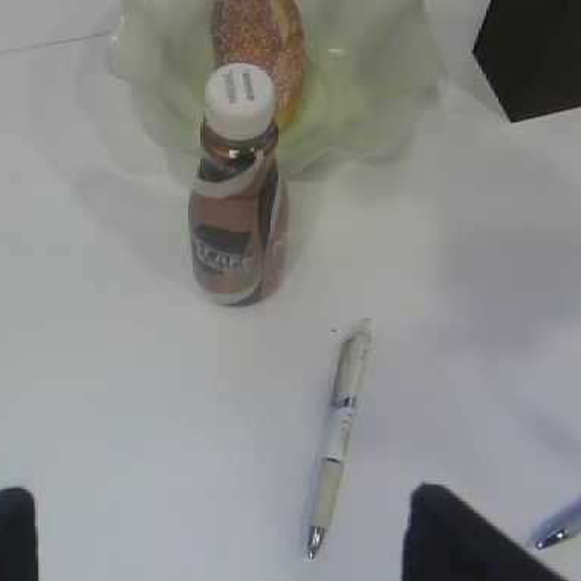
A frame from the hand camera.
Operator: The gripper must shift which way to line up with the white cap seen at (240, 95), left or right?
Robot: Right.
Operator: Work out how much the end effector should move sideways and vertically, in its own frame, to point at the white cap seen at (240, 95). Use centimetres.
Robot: It's 1.2 centimetres right and 5.5 centimetres up in the gripper's frame.
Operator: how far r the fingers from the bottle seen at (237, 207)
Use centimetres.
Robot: 28.1 centimetres away.
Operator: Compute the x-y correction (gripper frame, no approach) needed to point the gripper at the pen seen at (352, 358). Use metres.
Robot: Aligning the claw with the pen seen at (352, 358) in the end effector's frame takes 0.083 metres right and 0.097 metres down.
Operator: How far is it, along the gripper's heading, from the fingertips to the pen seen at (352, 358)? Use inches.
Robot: Close to 12.3 inches.
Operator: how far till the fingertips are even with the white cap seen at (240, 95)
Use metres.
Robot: Approx. 0.251 metres.
